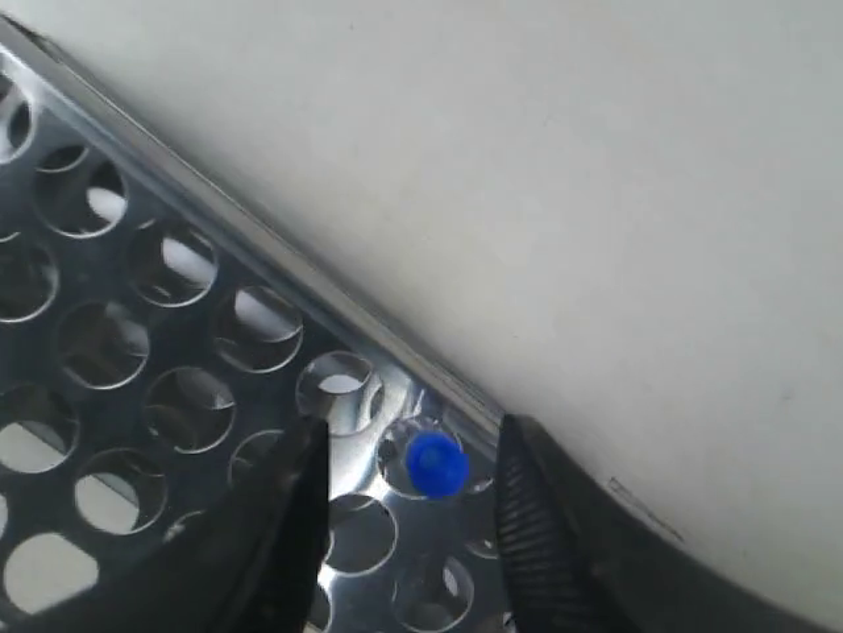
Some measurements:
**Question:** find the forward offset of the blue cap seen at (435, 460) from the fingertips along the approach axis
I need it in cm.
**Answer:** 1.0 cm.

